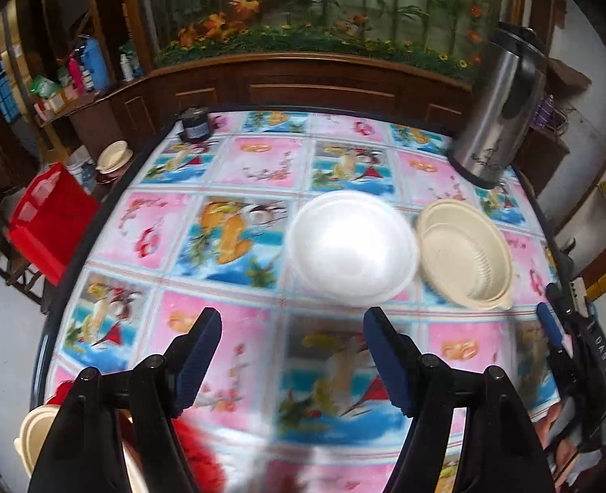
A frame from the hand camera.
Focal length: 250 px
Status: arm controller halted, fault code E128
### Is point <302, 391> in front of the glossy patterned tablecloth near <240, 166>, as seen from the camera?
yes

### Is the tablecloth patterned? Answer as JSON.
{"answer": "yes"}

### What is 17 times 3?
51

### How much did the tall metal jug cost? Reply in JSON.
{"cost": null, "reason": "can't tell from the photo"}

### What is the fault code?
E128

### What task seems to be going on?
A robot or hand-held gripper seems to be handling bowls and baskets on a table.

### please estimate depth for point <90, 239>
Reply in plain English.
Looks like 28.3 cm.

